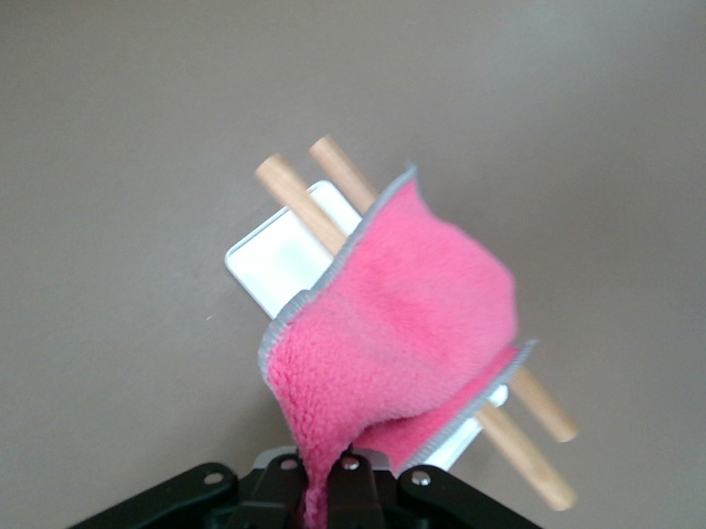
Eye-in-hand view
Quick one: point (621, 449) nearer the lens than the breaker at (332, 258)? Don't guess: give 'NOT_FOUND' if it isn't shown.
NOT_FOUND

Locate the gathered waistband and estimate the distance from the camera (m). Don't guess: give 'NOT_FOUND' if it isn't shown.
NOT_FOUND

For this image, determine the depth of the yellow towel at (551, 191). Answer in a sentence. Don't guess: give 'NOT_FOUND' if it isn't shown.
NOT_FOUND

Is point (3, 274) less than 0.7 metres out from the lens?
Yes

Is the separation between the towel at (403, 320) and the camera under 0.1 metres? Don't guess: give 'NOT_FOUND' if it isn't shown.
No

